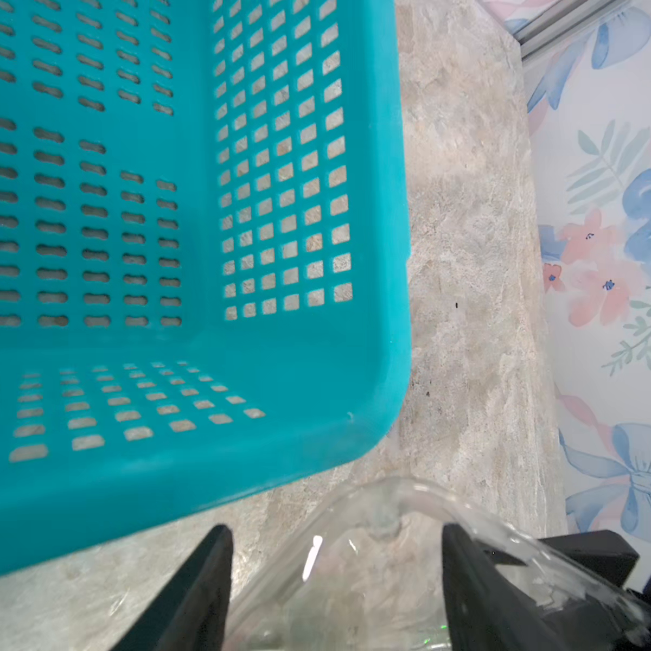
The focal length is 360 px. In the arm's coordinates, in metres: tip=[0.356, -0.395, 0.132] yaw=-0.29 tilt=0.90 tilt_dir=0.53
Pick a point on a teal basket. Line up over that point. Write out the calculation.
Teal basket: at (116, 220)
Going straight down, the gripper lands at: (192, 468)
Gap right in the image ≈ -0.041 m
Gap up in the image ≈ 0.107 m
Image right, in the arm's axes = (cos(yaw), sin(yaw)) = (cos(-0.29), sin(-0.29)) = (0.958, -0.286)
Image up, in the arm's axes = (-sin(yaw), cos(yaw)) = (0.286, 0.958)
Move = gap right × image right + gap up × image up = -0.041 × (0.958, -0.286) + 0.107 × (0.286, 0.958) = (-0.009, 0.114) m
New position = tip + move = (0.356, -0.395) + (-0.009, 0.114) = (0.347, -0.281) m
Length of the move = √((-0.009)² + 0.114²) = 0.114 m
Lined up before moving (within 0.02 m)? 0.114 ≥ 0.02, so no
